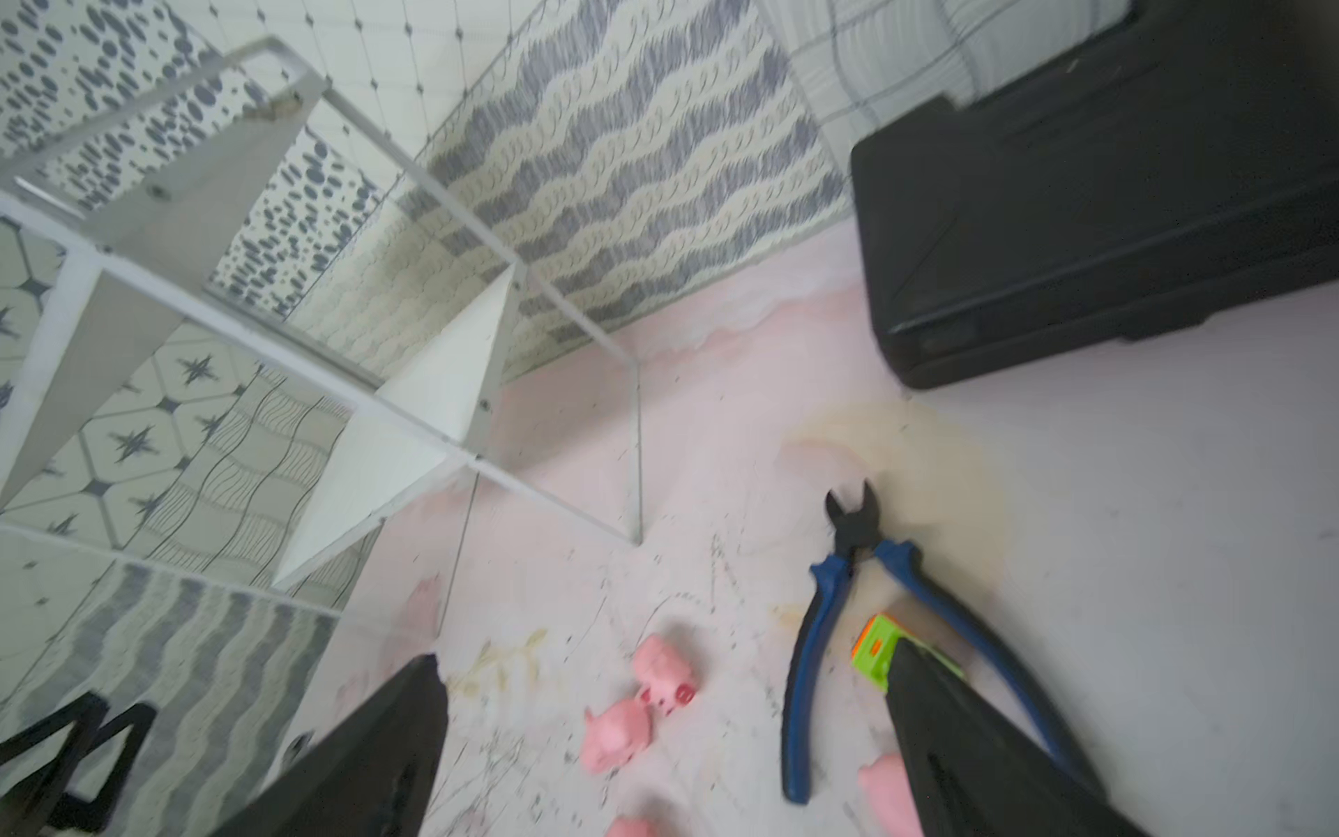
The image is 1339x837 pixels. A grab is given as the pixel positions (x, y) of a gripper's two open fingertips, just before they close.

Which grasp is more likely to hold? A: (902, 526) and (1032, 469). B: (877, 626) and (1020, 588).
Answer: B

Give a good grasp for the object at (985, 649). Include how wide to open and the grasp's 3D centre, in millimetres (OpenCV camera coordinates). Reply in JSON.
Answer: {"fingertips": [[886, 603], [932, 534]], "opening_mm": 41, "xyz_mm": [128, 77, 243]}

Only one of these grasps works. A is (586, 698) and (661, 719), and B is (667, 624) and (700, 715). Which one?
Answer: B

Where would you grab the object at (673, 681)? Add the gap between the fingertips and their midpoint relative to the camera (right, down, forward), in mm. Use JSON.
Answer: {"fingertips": [[653, 623], [701, 734]], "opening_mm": 73, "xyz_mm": [8, 156, 296]}

